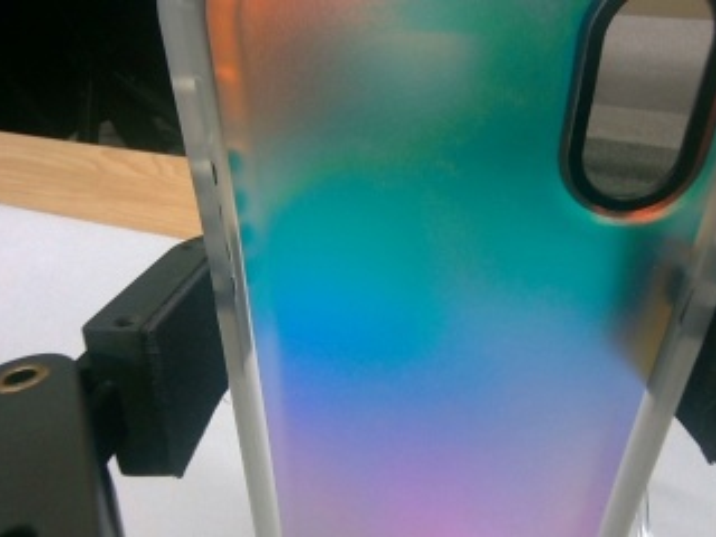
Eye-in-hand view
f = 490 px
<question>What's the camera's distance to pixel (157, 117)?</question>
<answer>~148.6 cm</answer>
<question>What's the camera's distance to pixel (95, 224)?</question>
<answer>~37.3 cm</answer>
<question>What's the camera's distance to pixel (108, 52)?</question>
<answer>~133.0 cm</answer>
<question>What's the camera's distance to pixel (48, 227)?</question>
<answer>~38.1 cm</answer>
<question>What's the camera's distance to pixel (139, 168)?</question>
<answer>~44.7 cm</answer>
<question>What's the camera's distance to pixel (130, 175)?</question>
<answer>~44.3 cm</answer>
